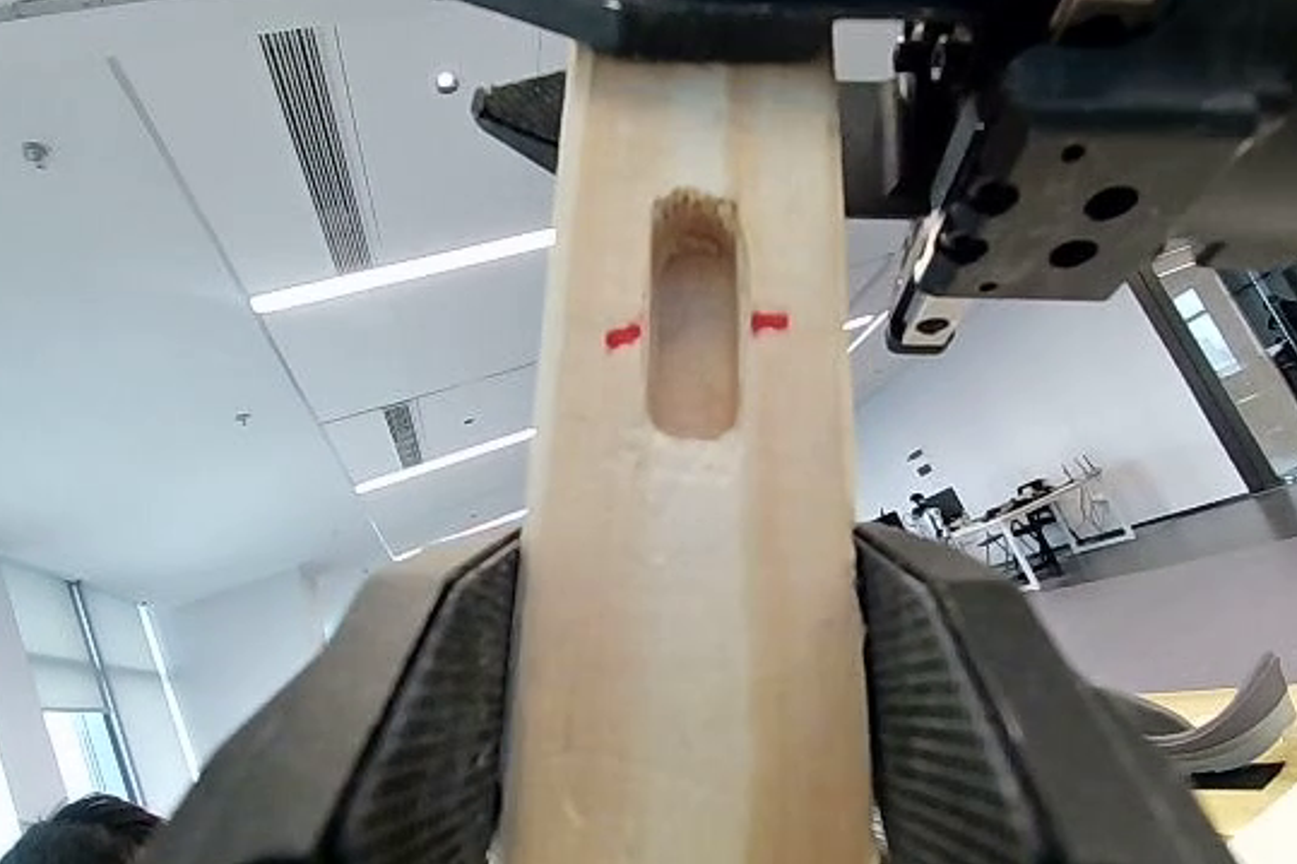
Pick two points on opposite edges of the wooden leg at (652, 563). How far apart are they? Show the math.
Physical span: about 3.8 cm
Edges: (523, 563), (850, 563)
Span in pixels = 850 - 523 = 327 px
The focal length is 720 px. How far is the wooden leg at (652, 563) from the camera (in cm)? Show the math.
Distance = focal length * physical span / span in pixels = 720 * 3.8 / 327 = 8.4 cm
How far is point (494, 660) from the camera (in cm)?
7.9
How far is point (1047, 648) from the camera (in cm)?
6.4
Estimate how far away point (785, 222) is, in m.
0.096
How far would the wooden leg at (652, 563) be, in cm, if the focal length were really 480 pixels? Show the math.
Distance = focal length * physical span / span in pixels = 480 * 3.8 / 327 = 5.6 cm
